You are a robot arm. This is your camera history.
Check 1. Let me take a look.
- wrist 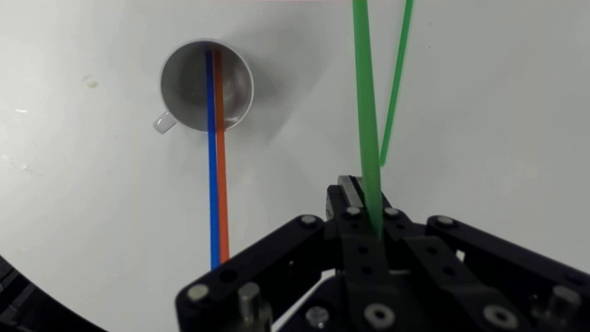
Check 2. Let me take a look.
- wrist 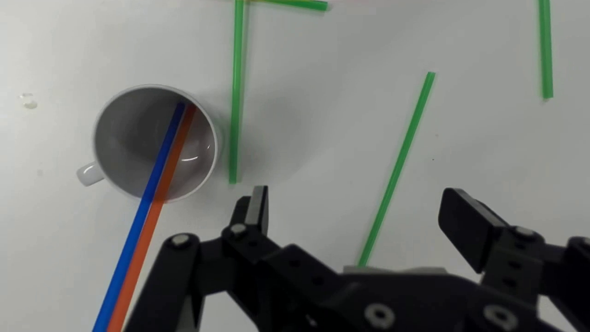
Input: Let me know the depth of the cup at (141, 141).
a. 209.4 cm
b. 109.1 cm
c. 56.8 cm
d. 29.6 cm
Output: d. 29.6 cm
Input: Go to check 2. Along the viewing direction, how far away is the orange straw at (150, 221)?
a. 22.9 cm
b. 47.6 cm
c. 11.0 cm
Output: a. 22.9 cm
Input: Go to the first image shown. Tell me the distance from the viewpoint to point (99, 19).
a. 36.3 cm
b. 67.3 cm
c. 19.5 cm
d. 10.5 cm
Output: a. 36.3 cm
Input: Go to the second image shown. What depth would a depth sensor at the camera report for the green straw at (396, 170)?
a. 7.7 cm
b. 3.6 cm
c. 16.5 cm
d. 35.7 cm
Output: d. 35.7 cm
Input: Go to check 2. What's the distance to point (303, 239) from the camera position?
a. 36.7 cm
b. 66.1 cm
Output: a. 36.7 cm
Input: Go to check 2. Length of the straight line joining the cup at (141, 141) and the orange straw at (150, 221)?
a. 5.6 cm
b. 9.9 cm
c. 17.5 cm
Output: b. 9.9 cm
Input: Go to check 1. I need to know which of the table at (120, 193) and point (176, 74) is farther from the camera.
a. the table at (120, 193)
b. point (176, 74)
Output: a. the table at (120, 193)
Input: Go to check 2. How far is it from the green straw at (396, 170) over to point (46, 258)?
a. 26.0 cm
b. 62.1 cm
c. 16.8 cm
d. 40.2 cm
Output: d. 40.2 cm
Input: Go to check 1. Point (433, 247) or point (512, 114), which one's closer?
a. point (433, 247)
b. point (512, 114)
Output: a. point (433, 247)
